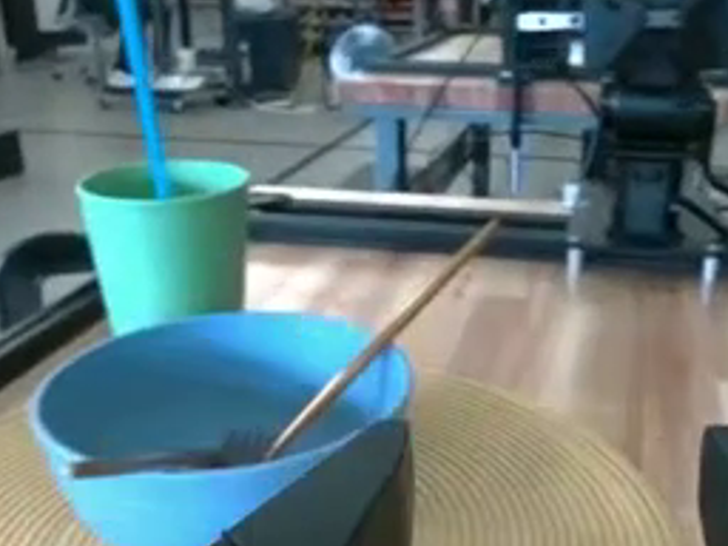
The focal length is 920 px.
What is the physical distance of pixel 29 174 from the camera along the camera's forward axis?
464.5 centimetres

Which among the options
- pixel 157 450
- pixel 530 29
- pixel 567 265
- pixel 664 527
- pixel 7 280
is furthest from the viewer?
pixel 567 265

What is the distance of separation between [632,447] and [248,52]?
524.5cm

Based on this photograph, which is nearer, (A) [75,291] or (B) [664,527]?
(B) [664,527]

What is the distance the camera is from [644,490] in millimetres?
424

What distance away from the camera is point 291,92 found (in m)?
5.51

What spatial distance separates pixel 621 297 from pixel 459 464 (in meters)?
0.28

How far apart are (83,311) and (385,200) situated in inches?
12.72

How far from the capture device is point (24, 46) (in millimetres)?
5581

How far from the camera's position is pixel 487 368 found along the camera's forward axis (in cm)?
56.6

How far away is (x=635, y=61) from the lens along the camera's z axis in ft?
1.80

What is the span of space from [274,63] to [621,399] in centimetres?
513.9

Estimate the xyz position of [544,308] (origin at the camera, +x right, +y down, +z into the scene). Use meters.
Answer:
(0.132, 0.026, 0.659)

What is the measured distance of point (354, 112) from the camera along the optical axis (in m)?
1.82

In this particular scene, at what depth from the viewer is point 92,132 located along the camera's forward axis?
210.91 inches

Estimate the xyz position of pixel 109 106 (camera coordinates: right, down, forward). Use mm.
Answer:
(-1458, -967, 5682)

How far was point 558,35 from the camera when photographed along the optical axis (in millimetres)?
569

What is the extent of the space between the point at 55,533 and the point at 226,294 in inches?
5.99

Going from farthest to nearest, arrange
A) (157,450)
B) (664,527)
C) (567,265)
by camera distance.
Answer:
(567,265)
(157,450)
(664,527)

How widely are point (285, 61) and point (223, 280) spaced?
509.8 centimetres

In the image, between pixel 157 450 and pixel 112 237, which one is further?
pixel 112 237

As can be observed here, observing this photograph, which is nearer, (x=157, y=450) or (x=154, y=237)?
(x=157, y=450)

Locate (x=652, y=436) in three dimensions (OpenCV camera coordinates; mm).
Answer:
(156, 88, 479)
